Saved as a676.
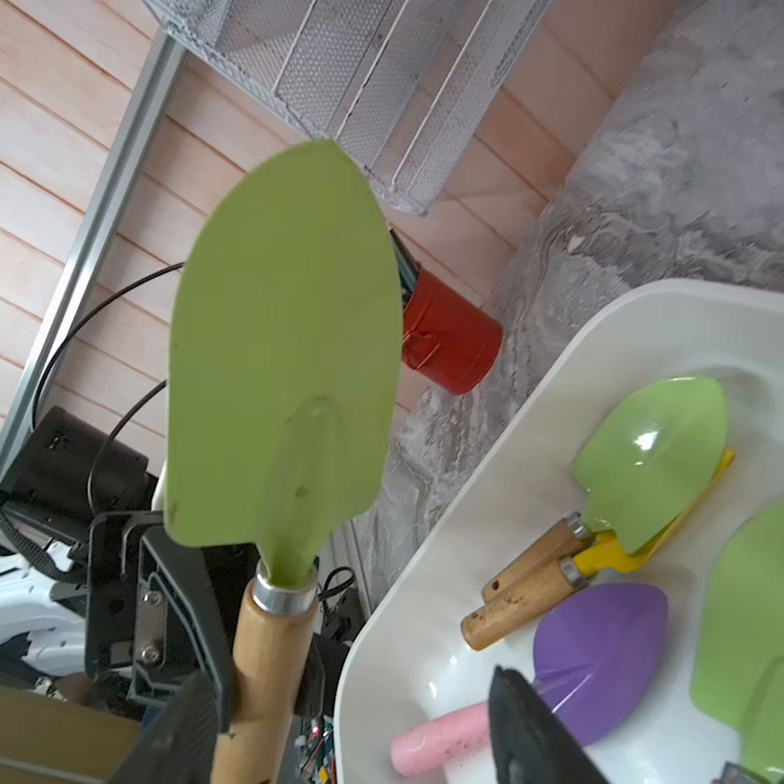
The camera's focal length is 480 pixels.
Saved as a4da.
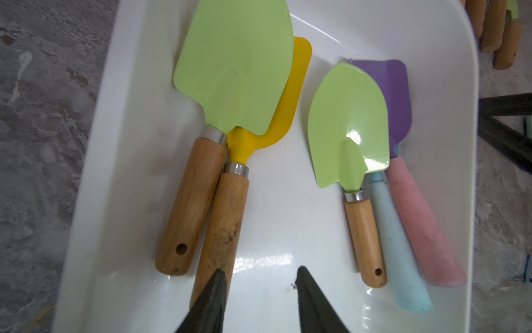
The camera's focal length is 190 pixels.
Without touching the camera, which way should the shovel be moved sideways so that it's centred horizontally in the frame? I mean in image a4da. left
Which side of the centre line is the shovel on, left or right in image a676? right
